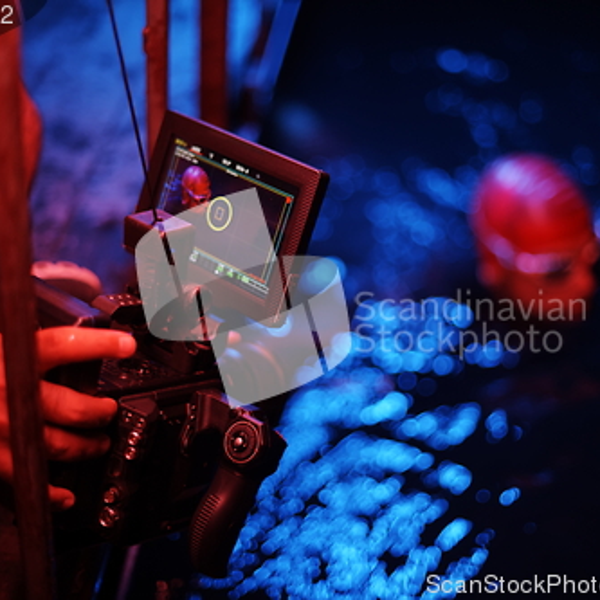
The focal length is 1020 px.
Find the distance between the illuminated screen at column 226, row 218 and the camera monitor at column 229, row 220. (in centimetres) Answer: Roughly 0.4 cm.
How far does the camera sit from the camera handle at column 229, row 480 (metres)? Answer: I'd say 0.568 m.
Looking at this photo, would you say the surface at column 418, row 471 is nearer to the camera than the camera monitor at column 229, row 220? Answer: No
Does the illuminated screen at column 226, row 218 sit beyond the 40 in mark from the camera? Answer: No
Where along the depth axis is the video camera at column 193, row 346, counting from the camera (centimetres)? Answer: 58.3 cm or so.
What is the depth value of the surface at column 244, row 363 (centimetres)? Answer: Around 61.4 cm.
